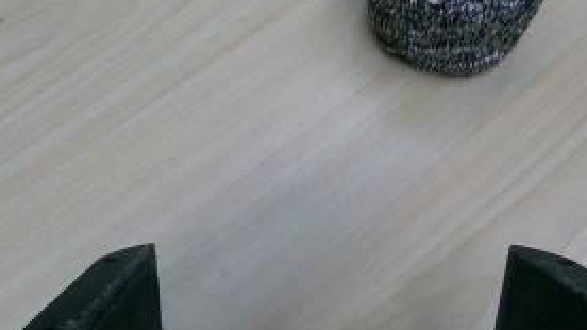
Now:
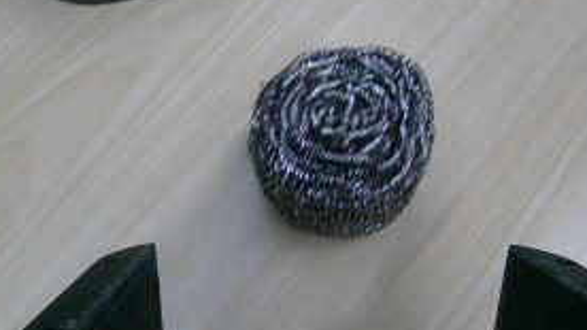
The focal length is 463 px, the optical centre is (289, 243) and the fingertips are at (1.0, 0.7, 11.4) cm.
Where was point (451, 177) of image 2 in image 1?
[552, 43]
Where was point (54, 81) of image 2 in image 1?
out of view
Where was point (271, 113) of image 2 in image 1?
out of view
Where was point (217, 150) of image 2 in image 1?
out of view
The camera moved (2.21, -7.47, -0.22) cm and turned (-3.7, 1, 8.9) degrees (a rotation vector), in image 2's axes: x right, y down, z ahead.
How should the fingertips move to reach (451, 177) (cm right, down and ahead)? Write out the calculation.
Match in image 1: (552, 43)
Lens distortion: small
Without the rotation = (552, 43) rotated by (3.7, -1, -8.9) degrees = (513, -31)
Shift in y = -31 - 177 = -208 px
Pixels from centre = -31 - 243 = -274 px
Depth = (focal length × move down - pixels from centre × move ahead) / shift = (463 × (-7.47) - (-274) × (-0.22)) / (-208) = (-3458.61 - 60.28) / (-208) = -3518.89 / (-208) = 16.9 cm
Right of the camera = (x - centre x) × depth / focal length = (451 - 289) × 16.9 / 463 = 5.9 cm
Down from the camera = (y - centre y) × depth / focal length = (177 - 243) × 16.9 / 463 = -2.4 cm
Offset = (right, down, depth) - fingertips = (5.9, -2.4, 16.9) - (1.0, 0.7, 11.4) = (4.9, -3.1, 5.5) cm
Between the fingers? no
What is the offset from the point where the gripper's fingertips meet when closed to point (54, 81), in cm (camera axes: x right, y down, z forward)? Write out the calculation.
Match in image 1: out of view, so can't triangulate
Depth ≈ 19.2 cm
Right of the camera = (x - centre x) × depth / focal length = (54 - 289) × 19.2 / 463 = -9.7 cm
Down from the camera = (y - centre y) × depth / focal length = (81 - 243) × 19.2 / 463 = -6.7 cm
Offset = (right, down, depth) - fingertips = (-9.7, -6.7, 19.2) - (1.0, 0.7, 11.4) = (-10.7, -7.4, 7.8) cm
Between the fingers? no
